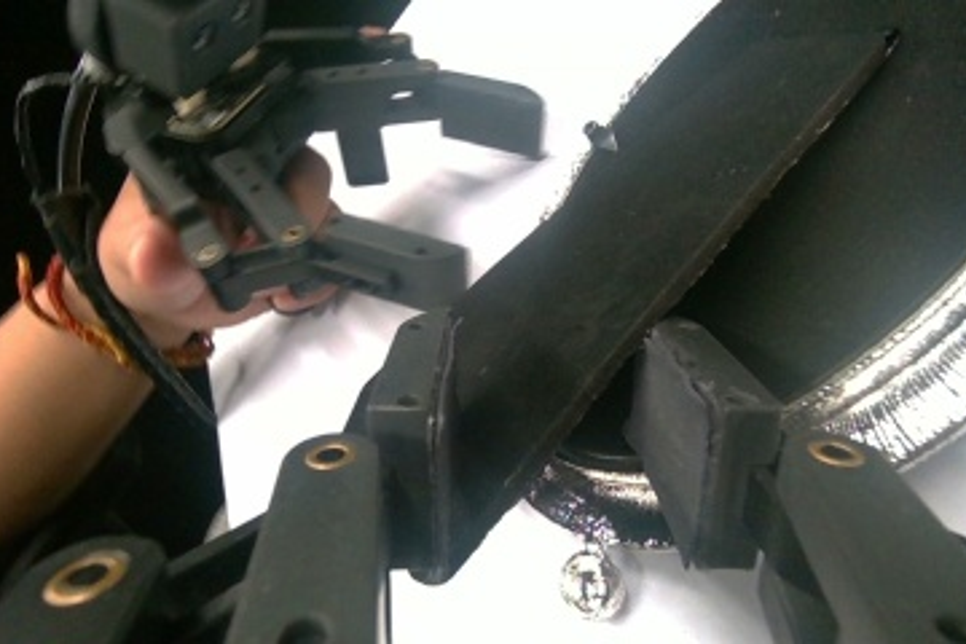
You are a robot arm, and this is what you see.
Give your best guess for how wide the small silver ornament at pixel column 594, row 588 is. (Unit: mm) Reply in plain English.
Edge to edge, the small silver ornament at pixel column 594, row 588 spans 14 millimeters.
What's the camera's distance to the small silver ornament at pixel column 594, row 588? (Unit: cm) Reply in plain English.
The distance from the camera to the small silver ornament at pixel column 594, row 588 is 11.6 centimeters.
